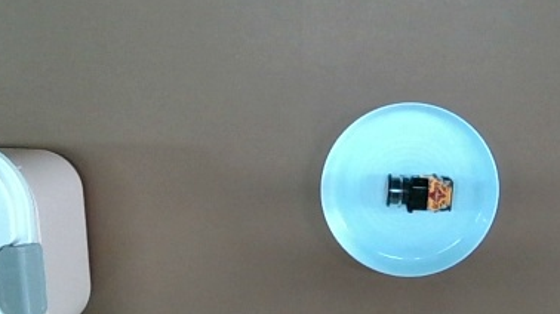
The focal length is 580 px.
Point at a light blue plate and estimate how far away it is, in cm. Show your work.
Position in the image: (405, 138)
Opposite edges: (348, 128), (471, 251)
Span in pixels = √((471 − 348)² + (251 − 128)²) = 174 px
True span ≈ 18.2 cm
Depth = focal length × true span / span in pixels = 580 × 18.2 / 174 = 60.7 cm
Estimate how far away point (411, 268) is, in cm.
61.6
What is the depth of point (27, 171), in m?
0.509
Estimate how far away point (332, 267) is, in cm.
63.2
